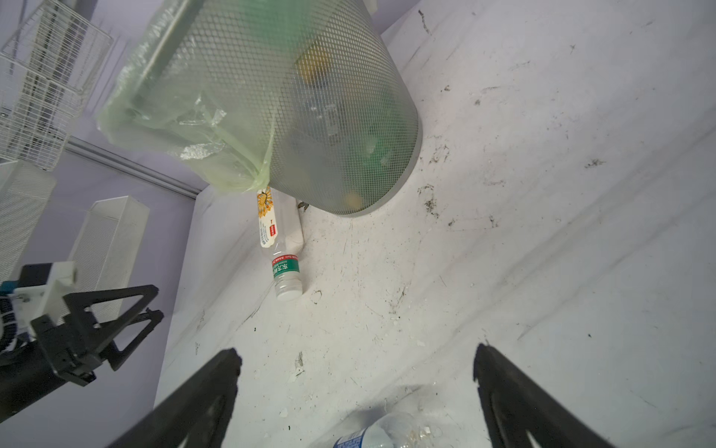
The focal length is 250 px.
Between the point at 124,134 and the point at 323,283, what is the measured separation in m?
0.28

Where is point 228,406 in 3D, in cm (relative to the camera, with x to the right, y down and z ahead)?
(-4.5, 6.3, 9.0)

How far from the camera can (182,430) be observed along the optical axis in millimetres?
69

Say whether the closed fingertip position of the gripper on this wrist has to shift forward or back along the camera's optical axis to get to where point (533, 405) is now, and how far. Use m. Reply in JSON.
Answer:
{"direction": "back", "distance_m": 0.028}

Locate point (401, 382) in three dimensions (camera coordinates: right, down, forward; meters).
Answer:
(0.053, 0.168, 0.278)

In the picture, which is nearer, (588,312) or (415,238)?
(588,312)

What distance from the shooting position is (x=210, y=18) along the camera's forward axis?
0.14 m

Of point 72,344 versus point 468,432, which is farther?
point 72,344

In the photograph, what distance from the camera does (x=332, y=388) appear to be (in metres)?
0.33

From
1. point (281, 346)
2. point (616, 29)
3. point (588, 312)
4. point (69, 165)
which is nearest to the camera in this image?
point (588, 312)

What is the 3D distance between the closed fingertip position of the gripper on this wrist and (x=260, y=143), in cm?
18.3

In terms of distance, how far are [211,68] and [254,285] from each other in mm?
413

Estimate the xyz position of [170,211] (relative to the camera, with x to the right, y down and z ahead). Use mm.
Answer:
(-594, -21, 809)

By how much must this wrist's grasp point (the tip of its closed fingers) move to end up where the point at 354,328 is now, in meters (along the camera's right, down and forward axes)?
(-0.001, 0.086, 0.240)

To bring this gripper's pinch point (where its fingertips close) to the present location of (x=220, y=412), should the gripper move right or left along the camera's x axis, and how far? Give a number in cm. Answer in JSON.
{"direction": "left", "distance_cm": 4.7}

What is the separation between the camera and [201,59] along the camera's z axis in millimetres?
155

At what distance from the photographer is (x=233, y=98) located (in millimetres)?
178

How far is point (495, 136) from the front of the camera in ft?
0.98

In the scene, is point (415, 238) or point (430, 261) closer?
point (430, 261)

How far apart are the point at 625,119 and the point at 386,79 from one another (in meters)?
0.23

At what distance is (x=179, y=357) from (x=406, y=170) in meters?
0.66

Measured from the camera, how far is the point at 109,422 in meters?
0.56

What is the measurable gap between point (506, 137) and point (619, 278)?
0.16 m

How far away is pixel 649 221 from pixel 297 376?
0.42 metres

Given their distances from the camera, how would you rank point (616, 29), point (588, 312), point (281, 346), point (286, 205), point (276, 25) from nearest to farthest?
point (276, 25) → point (588, 312) → point (616, 29) → point (281, 346) → point (286, 205)

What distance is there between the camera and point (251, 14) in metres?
0.15

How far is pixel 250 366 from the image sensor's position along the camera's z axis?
1.421 ft
